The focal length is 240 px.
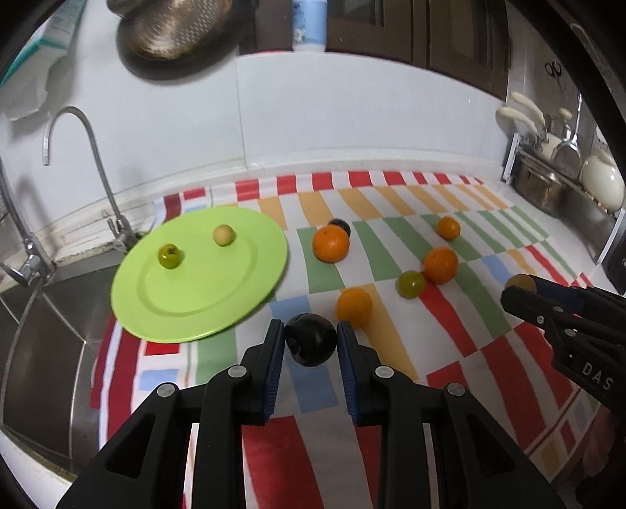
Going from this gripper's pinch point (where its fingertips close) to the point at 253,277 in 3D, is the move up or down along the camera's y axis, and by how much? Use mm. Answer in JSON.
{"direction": "up", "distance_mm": 23}

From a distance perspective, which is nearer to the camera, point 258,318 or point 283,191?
point 258,318

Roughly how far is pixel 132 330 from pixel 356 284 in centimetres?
22.7

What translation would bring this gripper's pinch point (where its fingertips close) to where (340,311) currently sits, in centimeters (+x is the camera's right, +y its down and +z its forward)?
(2.5, 0.2, 6.4)

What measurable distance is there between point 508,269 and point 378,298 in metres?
0.214

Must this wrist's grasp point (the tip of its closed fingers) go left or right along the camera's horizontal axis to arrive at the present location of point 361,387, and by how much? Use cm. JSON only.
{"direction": "right", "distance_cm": 1.7}

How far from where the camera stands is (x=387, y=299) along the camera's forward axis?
0.227 m

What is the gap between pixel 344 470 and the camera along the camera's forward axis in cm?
11.7

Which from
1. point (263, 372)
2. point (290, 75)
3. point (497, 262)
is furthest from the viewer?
point (290, 75)

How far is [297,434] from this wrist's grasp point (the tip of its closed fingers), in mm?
84

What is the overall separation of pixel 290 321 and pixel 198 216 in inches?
10.65

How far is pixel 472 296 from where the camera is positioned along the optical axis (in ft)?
0.736

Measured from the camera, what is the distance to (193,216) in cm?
32.0

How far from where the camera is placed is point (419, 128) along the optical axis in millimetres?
411

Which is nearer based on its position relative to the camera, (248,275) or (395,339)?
(395,339)

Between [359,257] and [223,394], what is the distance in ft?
0.762

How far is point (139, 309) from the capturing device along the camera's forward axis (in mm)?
202

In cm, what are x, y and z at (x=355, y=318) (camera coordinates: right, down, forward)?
(3.7, 4.3, 19.1)

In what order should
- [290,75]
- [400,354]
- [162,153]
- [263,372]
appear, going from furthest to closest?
[162,153], [290,75], [400,354], [263,372]

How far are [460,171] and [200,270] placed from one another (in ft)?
1.971

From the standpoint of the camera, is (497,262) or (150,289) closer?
(150,289)

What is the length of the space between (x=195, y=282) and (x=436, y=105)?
55.3cm

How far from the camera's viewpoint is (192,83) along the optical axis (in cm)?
26.6

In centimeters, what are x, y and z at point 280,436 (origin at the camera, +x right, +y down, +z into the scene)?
(-2.1, 11.9, 13.7)

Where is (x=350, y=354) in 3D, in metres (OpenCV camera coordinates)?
(0.016, 0.035, 0.089)

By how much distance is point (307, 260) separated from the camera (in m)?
0.272

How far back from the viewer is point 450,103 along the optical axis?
0.375 meters
